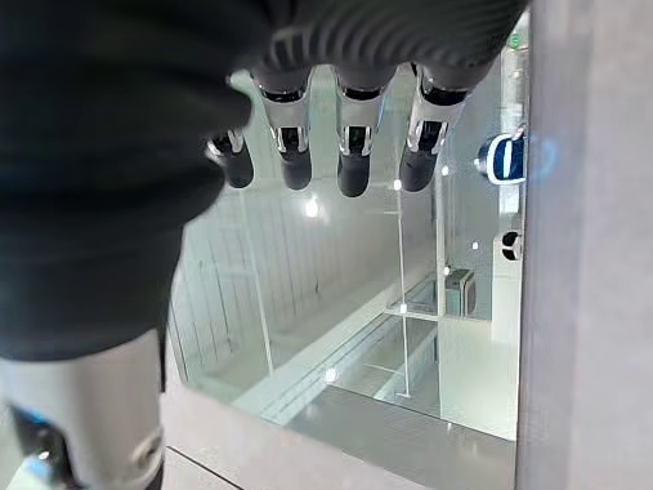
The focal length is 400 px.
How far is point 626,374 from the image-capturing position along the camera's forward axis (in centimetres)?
36.9

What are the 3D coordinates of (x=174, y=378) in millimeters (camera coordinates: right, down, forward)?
(-345, 303, 891)

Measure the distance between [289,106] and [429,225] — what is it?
1.067 feet

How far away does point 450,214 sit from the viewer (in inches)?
17.43

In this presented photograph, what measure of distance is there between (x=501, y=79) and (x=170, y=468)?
948 millimetres

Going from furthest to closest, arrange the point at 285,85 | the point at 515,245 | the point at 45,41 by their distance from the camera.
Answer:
the point at 515,245, the point at 285,85, the point at 45,41

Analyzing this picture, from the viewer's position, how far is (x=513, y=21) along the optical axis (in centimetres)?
9.3

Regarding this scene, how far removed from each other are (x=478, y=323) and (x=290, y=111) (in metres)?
0.363

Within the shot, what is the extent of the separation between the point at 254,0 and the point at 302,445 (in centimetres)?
72.0

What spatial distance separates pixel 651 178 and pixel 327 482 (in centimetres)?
61.0

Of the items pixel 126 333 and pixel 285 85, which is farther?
pixel 285 85

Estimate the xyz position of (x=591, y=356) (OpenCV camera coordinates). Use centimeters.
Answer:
(25.6, 10.8, 38.6)

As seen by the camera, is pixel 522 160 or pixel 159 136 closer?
pixel 159 136

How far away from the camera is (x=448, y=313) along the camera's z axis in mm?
463

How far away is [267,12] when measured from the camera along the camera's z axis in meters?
0.070

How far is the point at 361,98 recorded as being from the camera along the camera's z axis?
14.6cm

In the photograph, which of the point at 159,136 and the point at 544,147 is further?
the point at 544,147

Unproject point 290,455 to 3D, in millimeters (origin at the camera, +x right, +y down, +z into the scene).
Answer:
(-65, 379, 696)

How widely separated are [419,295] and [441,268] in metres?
0.044

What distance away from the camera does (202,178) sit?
0.067 metres

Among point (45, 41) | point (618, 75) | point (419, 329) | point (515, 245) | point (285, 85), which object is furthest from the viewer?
point (419, 329)

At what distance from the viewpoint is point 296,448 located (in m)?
0.681

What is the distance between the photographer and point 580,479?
40.8cm
